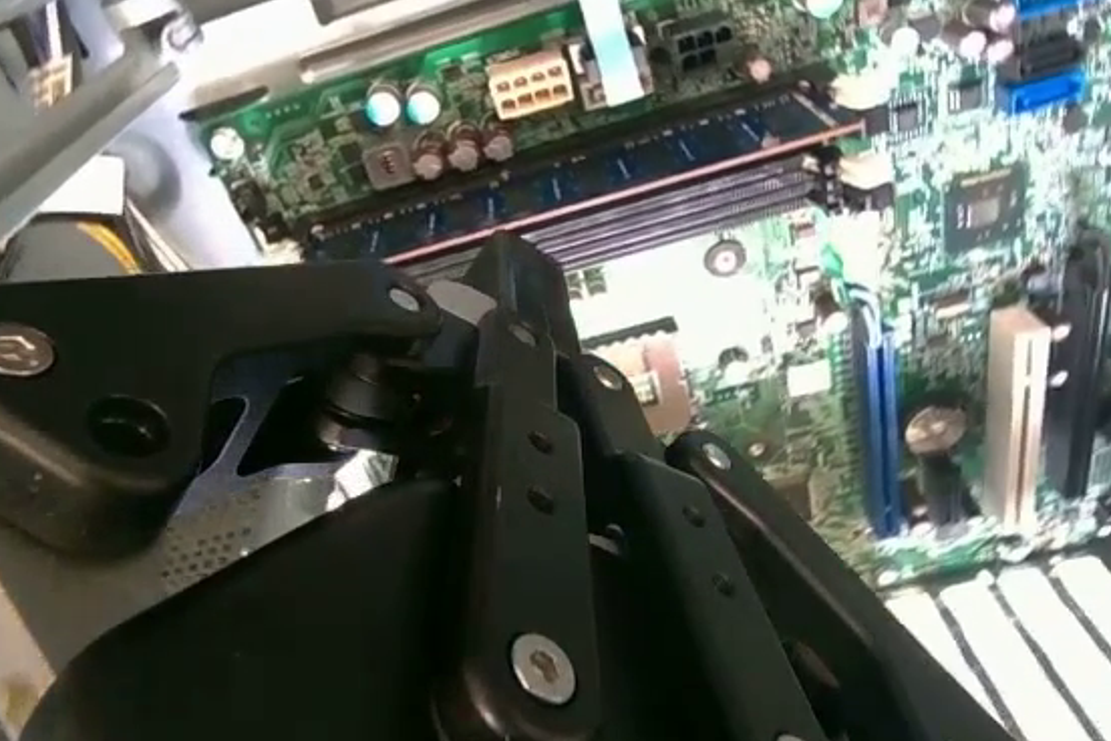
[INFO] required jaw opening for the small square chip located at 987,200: 2.2 cm
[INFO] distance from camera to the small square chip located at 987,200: 21.8 cm
